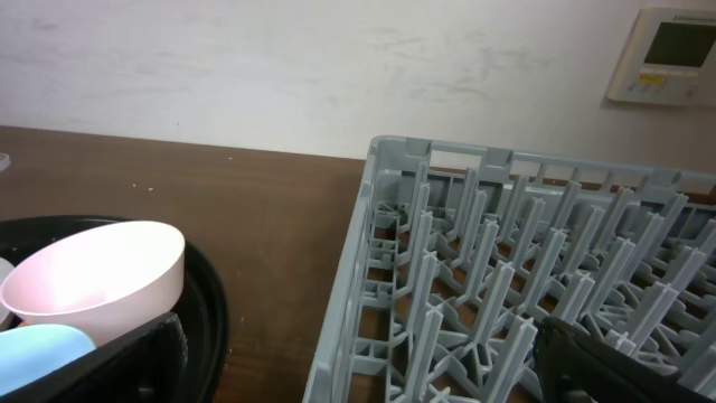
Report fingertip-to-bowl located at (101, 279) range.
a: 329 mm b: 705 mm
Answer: a
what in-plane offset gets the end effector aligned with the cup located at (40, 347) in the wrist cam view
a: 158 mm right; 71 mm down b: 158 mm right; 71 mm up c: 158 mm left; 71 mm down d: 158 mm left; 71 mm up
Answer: c
